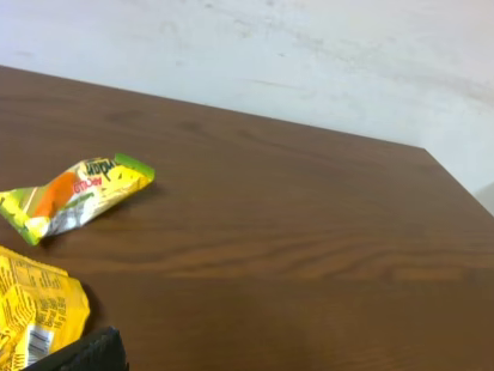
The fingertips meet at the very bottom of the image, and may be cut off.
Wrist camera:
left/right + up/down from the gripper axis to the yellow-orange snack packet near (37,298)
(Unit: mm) It's 150 mm to the left and 61 mm down.
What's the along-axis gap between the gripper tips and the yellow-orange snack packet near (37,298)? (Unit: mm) I'd say 102 mm.
